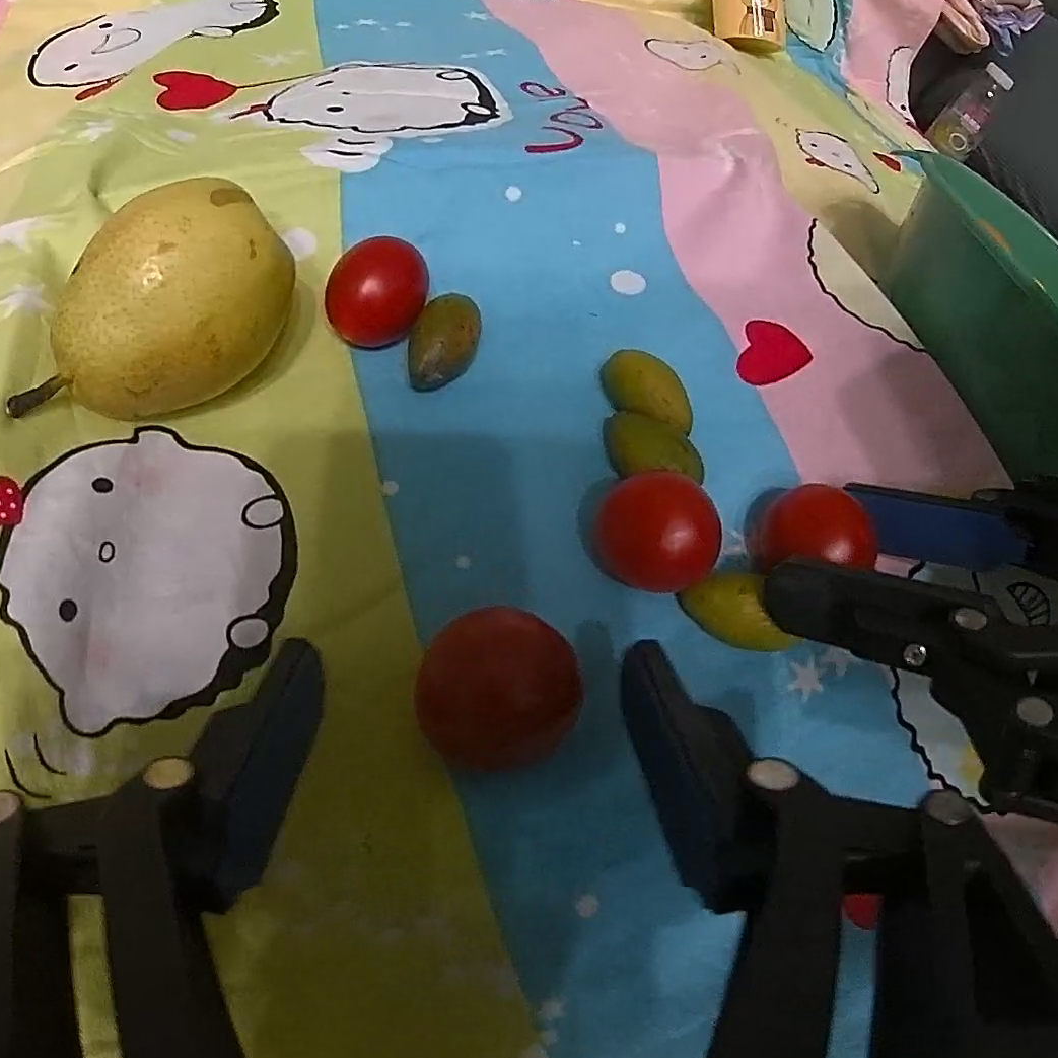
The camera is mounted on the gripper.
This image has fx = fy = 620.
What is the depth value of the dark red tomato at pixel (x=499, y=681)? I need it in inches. ~4.3 inches
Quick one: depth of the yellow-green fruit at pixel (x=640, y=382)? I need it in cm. ~16.9 centimeters
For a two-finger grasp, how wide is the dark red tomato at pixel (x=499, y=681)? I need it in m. ~0.032 meters
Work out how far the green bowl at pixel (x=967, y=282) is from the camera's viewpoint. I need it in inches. ~6.1 inches
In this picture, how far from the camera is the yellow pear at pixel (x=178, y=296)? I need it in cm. ~12.0 centimeters
